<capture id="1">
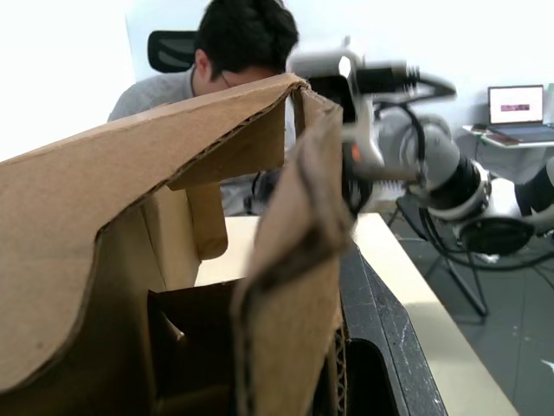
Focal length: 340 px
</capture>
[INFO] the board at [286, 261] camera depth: 54 millimetres.
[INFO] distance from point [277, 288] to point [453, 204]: 332 millimetres.
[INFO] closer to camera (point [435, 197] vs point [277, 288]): Point [277, 288].
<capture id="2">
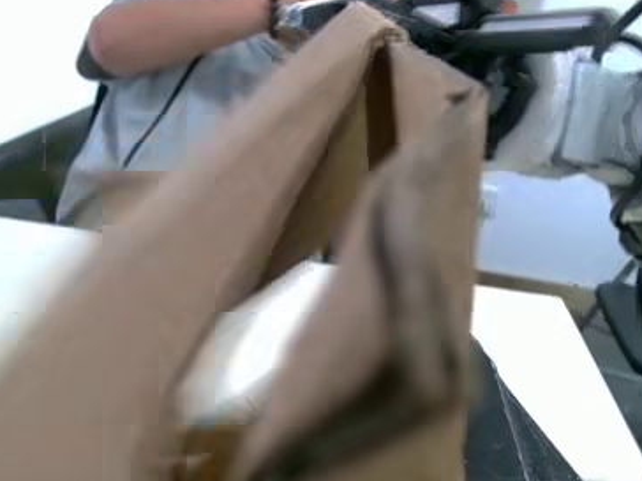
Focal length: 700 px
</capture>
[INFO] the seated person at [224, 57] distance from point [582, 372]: 649 millimetres.
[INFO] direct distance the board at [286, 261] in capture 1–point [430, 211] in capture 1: 333 millimetres.
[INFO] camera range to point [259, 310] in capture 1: 50 millimetres.
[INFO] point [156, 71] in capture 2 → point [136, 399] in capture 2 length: 986 millimetres.
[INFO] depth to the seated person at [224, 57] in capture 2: 983 millimetres.
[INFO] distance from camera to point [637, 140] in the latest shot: 321 millimetres.
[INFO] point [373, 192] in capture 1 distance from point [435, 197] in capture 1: 149 millimetres.
